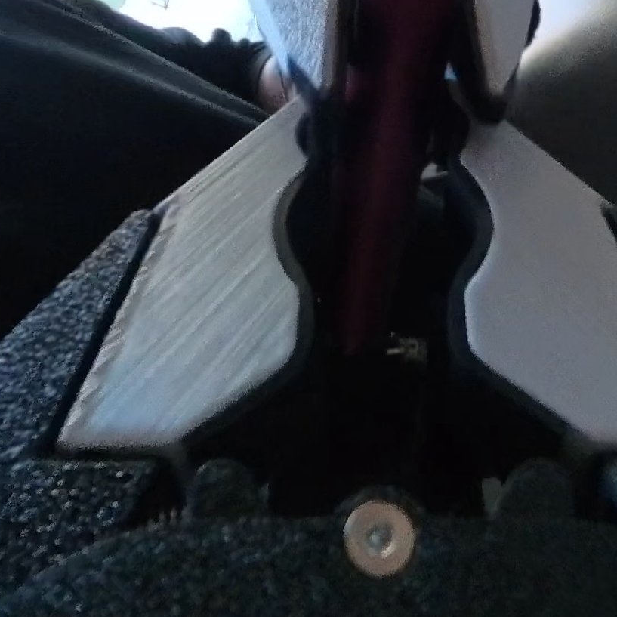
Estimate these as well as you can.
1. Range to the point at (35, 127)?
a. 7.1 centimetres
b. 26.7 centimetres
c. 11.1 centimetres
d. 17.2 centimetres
b
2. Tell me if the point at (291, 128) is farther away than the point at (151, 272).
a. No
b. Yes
b
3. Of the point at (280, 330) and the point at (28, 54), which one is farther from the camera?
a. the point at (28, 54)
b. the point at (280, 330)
a
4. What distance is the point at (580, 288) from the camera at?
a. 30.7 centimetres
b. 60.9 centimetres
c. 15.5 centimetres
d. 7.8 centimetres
d
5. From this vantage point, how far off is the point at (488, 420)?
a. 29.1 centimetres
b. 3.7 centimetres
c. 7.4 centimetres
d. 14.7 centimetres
c
